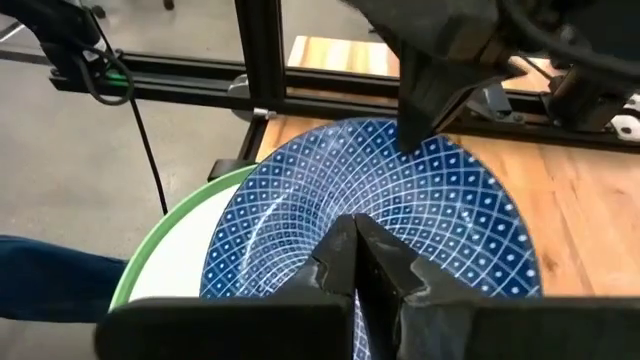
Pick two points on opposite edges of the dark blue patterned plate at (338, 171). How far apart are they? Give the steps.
Real size: about 18.7 cm
Opposite edges: (226, 208), (515, 207)
Size in pixels = sqrt((515 - 226)^2 + (208 - 207)^2) = 289 px
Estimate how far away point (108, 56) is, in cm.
38.1
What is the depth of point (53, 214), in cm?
109.2
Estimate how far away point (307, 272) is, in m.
0.067
